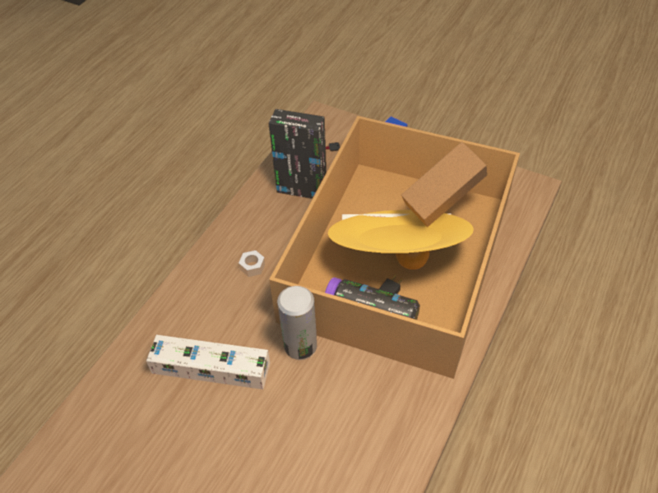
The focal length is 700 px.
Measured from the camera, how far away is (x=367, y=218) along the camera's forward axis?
4.038 ft

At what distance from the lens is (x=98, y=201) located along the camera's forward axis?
234.8 centimetres

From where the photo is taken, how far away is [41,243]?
2237 millimetres

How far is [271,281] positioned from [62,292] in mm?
1275

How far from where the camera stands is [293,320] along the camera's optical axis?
1.013 m

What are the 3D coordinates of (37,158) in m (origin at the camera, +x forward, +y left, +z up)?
(2.487, 1.037, 0.312)

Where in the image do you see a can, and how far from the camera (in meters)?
[298,322], 1.017 meters

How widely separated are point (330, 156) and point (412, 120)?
4.080ft

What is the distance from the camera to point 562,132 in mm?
2508

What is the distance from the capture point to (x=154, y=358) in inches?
42.02

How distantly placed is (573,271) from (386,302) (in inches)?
47.69

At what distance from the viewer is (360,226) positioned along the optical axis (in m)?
1.204

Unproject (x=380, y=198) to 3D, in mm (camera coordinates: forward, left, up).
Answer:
(1318, -97, 91)

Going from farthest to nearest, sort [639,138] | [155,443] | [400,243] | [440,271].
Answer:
[639,138], [440,271], [400,243], [155,443]

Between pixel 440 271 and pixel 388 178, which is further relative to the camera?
pixel 388 178

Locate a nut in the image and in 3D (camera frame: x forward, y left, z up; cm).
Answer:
(249, 259), at (122.5, 13.9, -2.2)

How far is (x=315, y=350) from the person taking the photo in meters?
1.108

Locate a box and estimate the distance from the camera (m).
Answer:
(209, 361), 1.061 m

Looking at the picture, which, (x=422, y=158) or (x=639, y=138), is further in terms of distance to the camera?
(x=639, y=138)

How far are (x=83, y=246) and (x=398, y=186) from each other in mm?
1280
